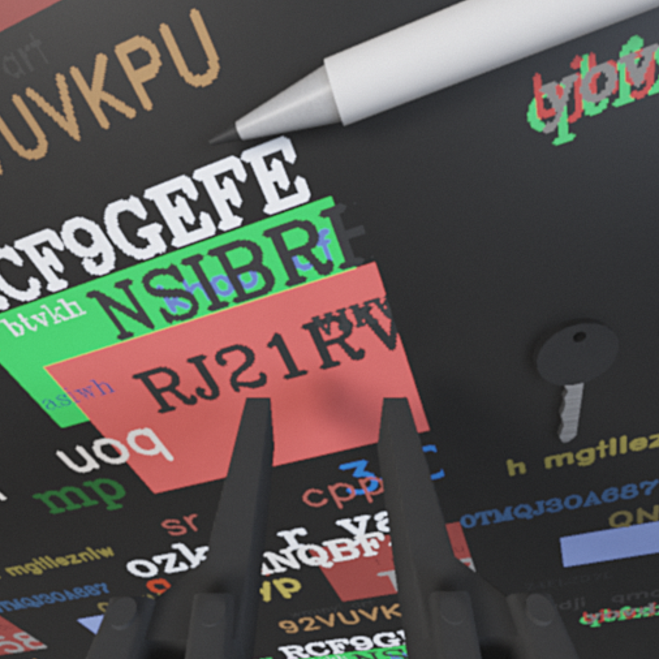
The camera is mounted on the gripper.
Prompt: I'm trying to figure out if the surface at [9, 574] or the marker at [461, 44] is closer to the camera. Which?
Response: the marker at [461, 44]

Prompt: Is the surface at [617, 521] more than 10 inches from where the picture was taken? Yes or no?
Response: no

Prompt: Check whether the distance from the camera to the surface at [252, 190] exceeds 6.3 inches. Yes or no?
Response: no

Prompt: From where the camera is, is the surface at [285, 369] the more distant one compared to the surface at [403, 12]? Yes or no?
Response: yes

Prompt: Tell me if the surface at [518, 201] is nearer to the camera than 10 inches. Yes or no?
Response: yes

Prompt: Tell me the distance between the camera and the surface at [171, 318]. Report lengths in inches.
Response: 5.6 inches

Prompt: How much distance lies between the marker at [461, 44] and the surface at [285, 369], point to point? Report lengths in inches.
Response: 4.0 inches

